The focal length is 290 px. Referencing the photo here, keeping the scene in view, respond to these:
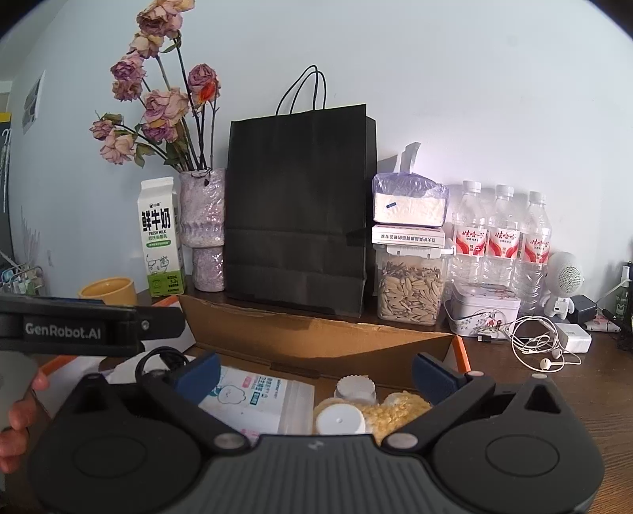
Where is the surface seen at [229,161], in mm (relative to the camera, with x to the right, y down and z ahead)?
(-156, -218, 471)

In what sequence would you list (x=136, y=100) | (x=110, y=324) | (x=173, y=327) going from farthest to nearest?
(x=136, y=100), (x=173, y=327), (x=110, y=324)

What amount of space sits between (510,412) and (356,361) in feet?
0.778

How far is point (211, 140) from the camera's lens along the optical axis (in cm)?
50.0

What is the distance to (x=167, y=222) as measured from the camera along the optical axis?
497 millimetres

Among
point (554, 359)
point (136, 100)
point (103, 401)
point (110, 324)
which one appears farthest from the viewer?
point (136, 100)

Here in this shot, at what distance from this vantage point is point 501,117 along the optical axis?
1.256 ft

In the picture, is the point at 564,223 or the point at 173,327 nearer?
the point at 173,327

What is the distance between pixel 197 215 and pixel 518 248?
572 millimetres

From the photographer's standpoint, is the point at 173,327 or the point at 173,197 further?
the point at 173,197

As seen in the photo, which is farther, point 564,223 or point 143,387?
point 564,223

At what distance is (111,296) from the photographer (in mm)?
336

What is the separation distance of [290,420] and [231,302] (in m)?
0.390

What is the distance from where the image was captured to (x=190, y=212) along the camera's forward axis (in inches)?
19.80

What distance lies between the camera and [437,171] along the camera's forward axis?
17.98 inches

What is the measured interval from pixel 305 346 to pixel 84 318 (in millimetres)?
228

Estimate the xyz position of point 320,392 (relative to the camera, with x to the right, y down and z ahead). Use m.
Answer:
(0.003, 0.108, 0.283)

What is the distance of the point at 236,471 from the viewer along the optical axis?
4.5 centimetres

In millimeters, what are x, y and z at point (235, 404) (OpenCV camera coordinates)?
(-48, 69, 157)

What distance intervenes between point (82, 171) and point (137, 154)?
0.669m

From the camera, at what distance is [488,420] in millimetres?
58

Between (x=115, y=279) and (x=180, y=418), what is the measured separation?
0.452 metres

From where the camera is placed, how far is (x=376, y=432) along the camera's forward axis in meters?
0.161
